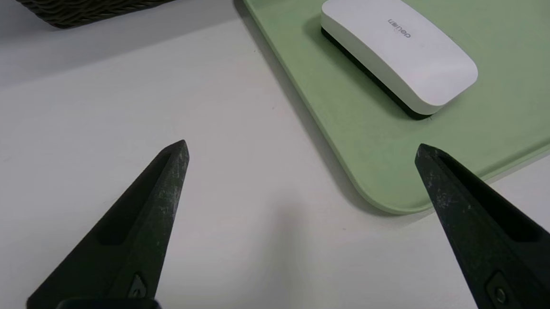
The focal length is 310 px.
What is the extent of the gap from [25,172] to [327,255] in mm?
216

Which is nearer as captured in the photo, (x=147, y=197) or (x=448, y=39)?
(x=147, y=197)

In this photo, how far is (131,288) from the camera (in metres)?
0.072

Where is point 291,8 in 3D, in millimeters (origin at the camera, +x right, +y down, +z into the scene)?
(15, -137, 291)

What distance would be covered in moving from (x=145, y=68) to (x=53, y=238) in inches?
5.75

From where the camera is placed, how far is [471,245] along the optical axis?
0.086m

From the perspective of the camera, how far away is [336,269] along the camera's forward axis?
0.187m

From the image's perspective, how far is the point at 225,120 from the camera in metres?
0.236

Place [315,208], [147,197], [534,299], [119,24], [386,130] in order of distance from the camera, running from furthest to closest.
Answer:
[119,24] → [386,130] → [315,208] → [147,197] → [534,299]

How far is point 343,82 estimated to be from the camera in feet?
0.824

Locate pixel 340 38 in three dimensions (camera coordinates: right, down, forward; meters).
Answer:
(0.053, -0.095, 0.252)

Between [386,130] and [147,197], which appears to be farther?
[386,130]

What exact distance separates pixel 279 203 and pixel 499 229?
14.1cm

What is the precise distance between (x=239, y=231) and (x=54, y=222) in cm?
12.1

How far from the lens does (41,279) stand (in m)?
0.182

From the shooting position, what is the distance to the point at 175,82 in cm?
25.2

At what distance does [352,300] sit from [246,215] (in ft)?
0.272

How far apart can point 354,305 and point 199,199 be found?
4.63 inches

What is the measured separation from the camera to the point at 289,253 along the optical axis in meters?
0.191

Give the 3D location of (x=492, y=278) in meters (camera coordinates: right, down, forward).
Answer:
(0.056, 0.032, 0.077)

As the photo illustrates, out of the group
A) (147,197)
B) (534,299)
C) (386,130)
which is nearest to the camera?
(534,299)

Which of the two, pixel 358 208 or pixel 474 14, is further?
pixel 474 14

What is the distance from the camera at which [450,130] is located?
9.11 inches
